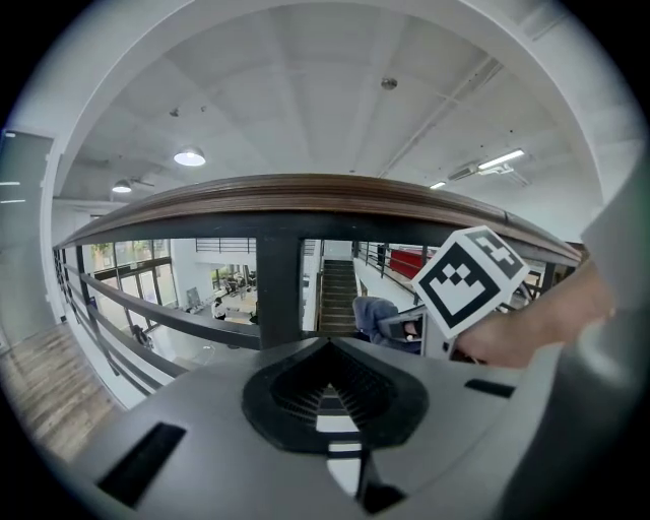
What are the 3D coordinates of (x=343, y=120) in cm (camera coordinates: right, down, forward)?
(35.6, -327.9, 277.3)

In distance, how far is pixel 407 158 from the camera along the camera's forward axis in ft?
12.473

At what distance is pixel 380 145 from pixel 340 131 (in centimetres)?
123.0

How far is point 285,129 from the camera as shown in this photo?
3.087m

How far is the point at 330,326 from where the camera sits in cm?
430.2

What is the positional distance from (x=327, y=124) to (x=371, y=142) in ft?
4.340

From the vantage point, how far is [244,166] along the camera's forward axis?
460.1cm

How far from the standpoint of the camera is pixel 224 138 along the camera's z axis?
9.615ft

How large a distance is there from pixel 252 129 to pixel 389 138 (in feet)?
11.487

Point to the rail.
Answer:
(305,193)

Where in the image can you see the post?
(279, 285)

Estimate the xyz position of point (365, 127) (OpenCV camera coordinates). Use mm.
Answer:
(885, -3254, 2932)

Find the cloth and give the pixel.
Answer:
(379, 314)

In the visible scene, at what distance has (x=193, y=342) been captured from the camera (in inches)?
156.56

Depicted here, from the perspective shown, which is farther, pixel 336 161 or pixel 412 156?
pixel 336 161

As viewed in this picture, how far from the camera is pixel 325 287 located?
5287mm

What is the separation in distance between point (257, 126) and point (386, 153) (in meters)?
3.703

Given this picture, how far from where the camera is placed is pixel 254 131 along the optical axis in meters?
2.976
